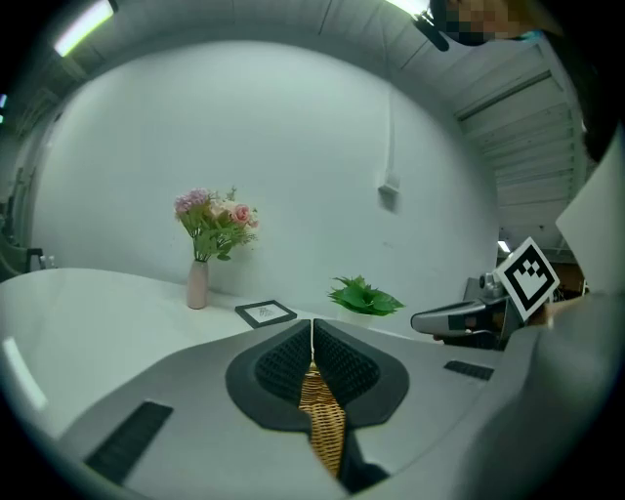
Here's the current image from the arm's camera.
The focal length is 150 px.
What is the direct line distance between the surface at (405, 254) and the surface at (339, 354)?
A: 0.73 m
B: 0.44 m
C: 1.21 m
A
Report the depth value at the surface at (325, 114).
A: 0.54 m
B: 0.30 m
A
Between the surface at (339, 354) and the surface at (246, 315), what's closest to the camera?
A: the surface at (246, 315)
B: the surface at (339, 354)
B
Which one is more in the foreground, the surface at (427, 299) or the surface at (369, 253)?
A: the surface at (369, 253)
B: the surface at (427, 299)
A
